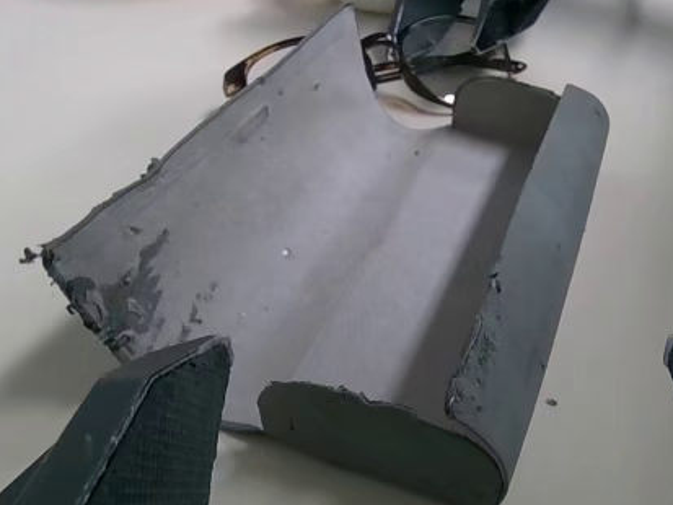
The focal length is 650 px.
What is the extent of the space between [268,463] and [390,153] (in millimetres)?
137

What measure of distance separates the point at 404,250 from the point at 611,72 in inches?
6.53

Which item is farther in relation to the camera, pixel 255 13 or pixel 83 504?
pixel 255 13

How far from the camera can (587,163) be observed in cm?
20.0

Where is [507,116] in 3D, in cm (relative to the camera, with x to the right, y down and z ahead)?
(6.5, -5.1, 24.2)

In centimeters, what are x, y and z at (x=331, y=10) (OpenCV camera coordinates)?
(-0.2, -13.2, 36.2)

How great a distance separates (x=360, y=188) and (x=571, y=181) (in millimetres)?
75

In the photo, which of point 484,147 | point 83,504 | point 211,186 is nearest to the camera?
point 83,504

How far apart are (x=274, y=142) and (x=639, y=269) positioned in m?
0.124

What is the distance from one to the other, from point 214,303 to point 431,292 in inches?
2.51

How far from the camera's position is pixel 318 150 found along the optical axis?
0.755 ft

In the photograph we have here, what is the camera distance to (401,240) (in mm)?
212

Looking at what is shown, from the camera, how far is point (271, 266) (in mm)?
199

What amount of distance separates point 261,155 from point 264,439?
9.2cm

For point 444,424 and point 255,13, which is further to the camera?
point 255,13

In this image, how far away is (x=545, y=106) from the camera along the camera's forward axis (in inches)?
9.13

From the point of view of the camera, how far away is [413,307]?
189mm

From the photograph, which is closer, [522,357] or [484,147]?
[522,357]

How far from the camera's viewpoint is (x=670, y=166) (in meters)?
0.243

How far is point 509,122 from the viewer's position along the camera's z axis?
243 millimetres

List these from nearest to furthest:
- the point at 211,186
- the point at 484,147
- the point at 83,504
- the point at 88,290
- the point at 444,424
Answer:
the point at 83,504, the point at 444,424, the point at 88,290, the point at 211,186, the point at 484,147

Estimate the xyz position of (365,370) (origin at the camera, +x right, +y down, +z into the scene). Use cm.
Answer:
(0.8, 3.2, 17.1)

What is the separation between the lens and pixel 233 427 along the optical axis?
0.158 metres
